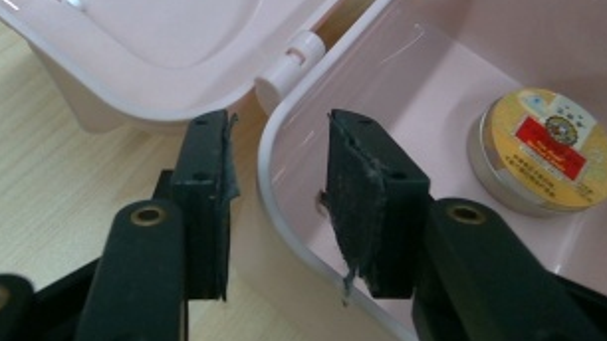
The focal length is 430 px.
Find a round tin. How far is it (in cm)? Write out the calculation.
Position in the image: (542, 159)
Edges: (476, 174), (606, 131)
Size in the image = √((606 - 476)² + (174 - 131)²) = 137 px
True size ≈ 7.4 cm
Depth = focal length · true size / size in the image = 430 · 7.4 / 137 = 23.2 cm
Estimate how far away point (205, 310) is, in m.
0.201
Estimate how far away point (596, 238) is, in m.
0.224
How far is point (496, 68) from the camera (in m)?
0.275
